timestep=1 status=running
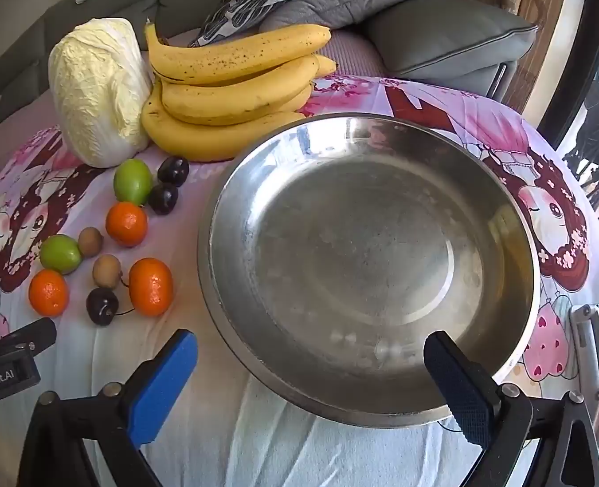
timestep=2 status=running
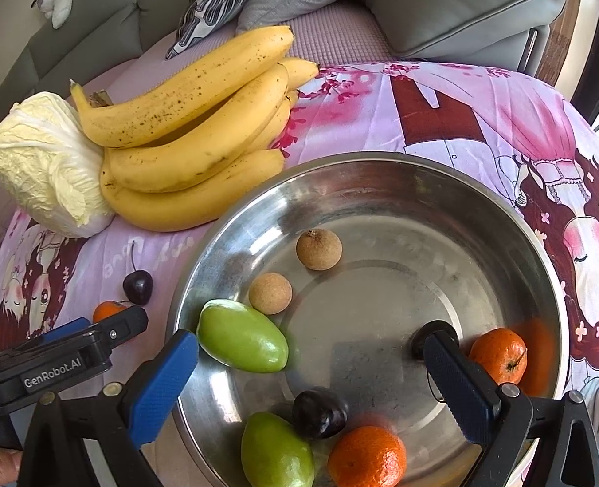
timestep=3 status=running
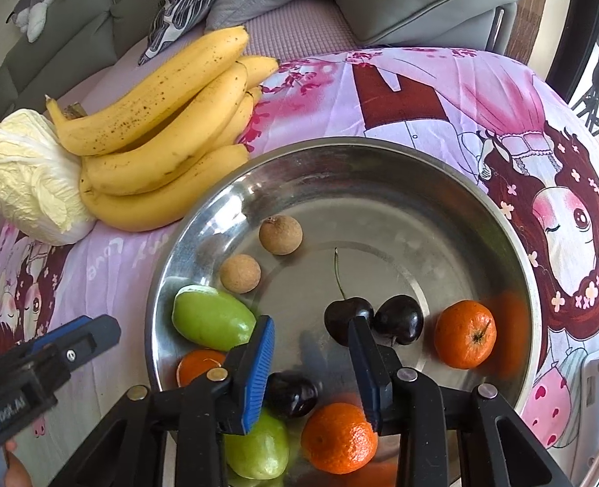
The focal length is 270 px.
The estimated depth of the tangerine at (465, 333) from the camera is 11.5 centimetres.
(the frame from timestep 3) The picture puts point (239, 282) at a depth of 16.2 centimetres.
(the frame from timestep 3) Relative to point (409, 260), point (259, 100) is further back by 10.6 centimetres.
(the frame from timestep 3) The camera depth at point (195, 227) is 17.3 centimetres.
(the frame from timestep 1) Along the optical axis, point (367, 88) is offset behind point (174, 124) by 10.2 centimetres.
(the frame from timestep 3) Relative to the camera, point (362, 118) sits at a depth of 22.0 centimetres.
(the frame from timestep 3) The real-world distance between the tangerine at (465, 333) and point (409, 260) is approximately 6.2 centimetres.
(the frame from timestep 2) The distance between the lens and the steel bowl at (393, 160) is 15.7 centimetres.
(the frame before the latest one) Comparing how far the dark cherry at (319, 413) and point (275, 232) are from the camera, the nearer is the dark cherry at (319, 413).
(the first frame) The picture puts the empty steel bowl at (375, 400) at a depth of 11.9 centimetres.
